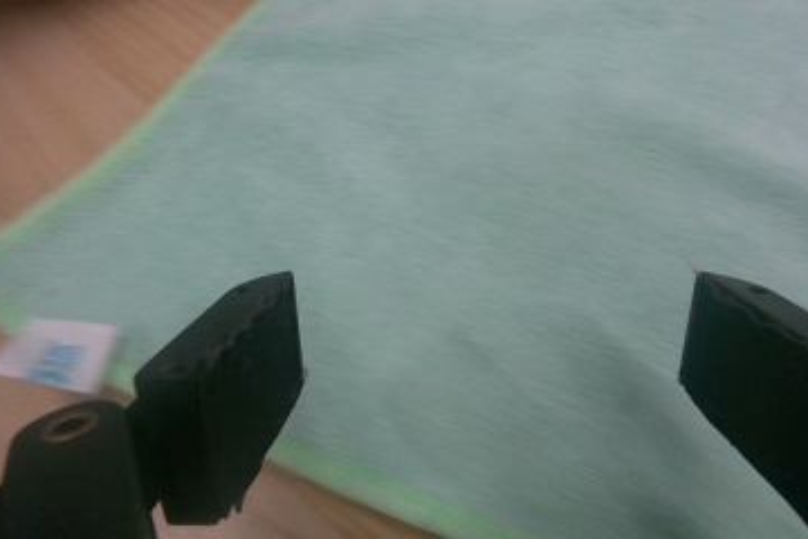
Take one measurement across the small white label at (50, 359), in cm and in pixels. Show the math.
True size: about 2.0 cm
Endpoints: (46, 383), (59, 319)
Size in the image = sqrt((59 - 46)^2 + (383 - 319)^2) = 65 px
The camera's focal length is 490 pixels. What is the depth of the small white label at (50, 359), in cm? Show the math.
Distance = focal length * true size / size in the image = 490 * 2.0 / 65 = 15.1 cm
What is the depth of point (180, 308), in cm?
14.9
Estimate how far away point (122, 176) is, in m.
0.179
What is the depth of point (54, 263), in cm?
16.3
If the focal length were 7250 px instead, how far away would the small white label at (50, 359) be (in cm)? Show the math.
Distance = focal length * true size / size in the image = 7250 * 2.0 / 65 = 223.1 cm
